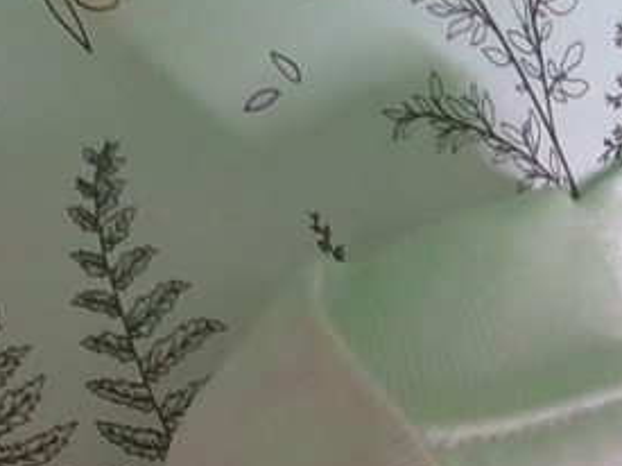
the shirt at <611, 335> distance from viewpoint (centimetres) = 11.0
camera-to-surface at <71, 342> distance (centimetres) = 9.9
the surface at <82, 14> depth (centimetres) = 10.2
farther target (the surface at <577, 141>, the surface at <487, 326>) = surface at <577, 141>
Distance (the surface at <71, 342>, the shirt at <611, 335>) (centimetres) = 6.5
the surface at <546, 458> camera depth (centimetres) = 10.0
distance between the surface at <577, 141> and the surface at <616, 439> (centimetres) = 5.0
